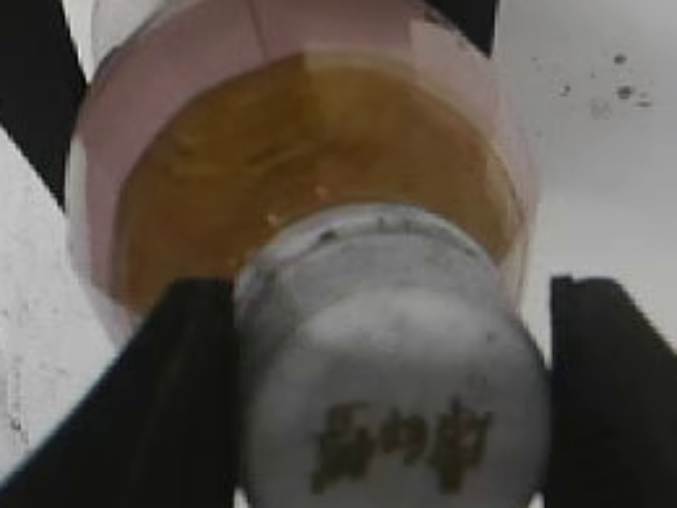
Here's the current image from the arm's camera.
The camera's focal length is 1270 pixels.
ok so pixel [240, 110] and the cap at [397, 431], which one is further away from the camera in this shot

pixel [240, 110]

Who's closer to the camera, pixel [358, 472] or pixel [626, 451]?

pixel [626, 451]

Which is the closer of the two, pixel [14, 165] or pixel [490, 293]?

pixel [490, 293]

Say how far the cap at [397, 431] is from pixel [84, 345]. In m, please.

0.240

Compute the norm of the vector from pixel [490, 293] to pixel [358, 472]. In m, please.

0.020

